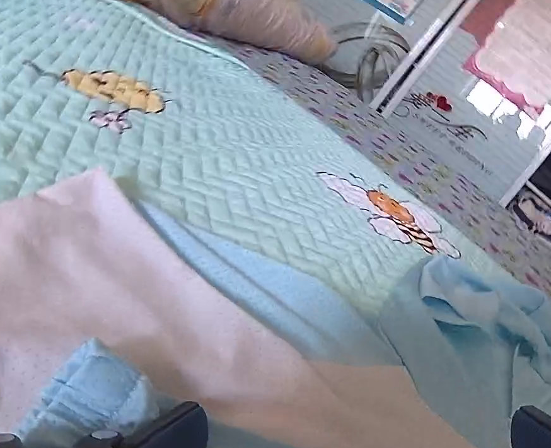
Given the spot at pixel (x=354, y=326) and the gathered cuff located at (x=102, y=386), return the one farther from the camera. The spot at pixel (x=354, y=326).
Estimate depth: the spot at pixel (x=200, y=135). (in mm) 379 mm.
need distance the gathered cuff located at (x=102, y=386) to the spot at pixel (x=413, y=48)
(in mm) 2250 mm.
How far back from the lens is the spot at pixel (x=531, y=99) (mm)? 1876 mm.
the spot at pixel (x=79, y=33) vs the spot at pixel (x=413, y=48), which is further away The spot at pixel (x=413, y=48).
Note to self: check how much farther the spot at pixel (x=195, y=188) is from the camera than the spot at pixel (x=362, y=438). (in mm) 132 mm.
